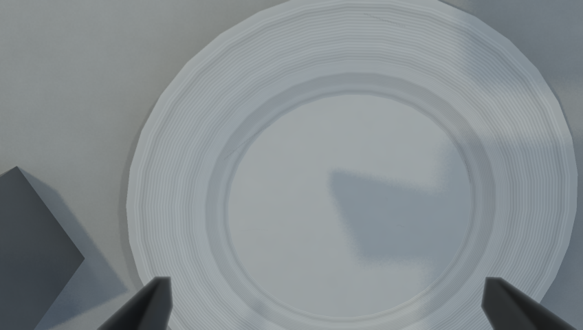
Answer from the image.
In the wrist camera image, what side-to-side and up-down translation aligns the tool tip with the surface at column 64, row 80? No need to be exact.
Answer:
You'd go 4 inches to the left and 1 inch up.
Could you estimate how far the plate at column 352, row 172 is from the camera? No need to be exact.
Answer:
Close to 8 inches.
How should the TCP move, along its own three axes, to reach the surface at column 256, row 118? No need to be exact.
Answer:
To get to the surface at column 256, row 118: 1 inch to the left, 0 inches up and 4 inches forward.
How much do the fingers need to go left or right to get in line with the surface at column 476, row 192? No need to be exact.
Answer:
It's 3 inches to the right.
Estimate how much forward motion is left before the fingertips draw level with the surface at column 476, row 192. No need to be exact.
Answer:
4 inches ahead.
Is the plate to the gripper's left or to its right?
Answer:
I'm going with right.
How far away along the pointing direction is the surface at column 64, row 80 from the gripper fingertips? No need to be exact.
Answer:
About 5 inches, forward only.
